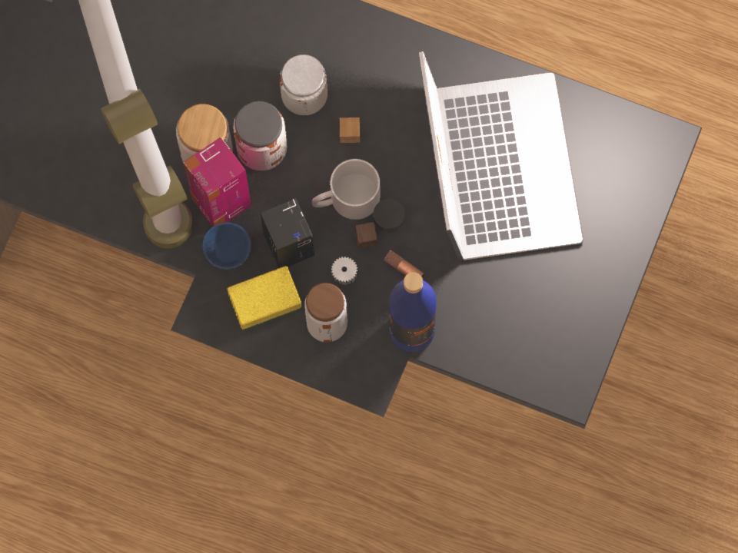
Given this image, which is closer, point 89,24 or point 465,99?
point 89,24

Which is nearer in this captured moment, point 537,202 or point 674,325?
point 537,202

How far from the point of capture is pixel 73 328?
5.69m

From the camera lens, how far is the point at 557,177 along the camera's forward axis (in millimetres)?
4864

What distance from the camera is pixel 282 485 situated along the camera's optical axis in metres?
5.60

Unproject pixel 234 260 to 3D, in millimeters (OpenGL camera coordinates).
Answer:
(-228, 27, -4834)

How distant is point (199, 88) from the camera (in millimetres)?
4926

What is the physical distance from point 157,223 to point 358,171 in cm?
35.8

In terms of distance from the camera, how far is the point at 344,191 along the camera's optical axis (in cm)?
486.8

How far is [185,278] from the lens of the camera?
5714mm

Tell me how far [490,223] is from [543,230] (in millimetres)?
92

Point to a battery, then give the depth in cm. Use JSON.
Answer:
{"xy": [401, 264], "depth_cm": 481.2}

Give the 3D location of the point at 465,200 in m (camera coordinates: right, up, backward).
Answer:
(0.164, 0.130, -4.853)

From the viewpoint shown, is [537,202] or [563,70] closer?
[537,202]

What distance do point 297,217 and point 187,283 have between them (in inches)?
40.03

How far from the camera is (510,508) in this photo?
558.0cm

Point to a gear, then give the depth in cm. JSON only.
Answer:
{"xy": [346, 275], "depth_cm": 480.5}

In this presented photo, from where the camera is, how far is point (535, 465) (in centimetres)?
560.3

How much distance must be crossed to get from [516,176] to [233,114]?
0.50 m
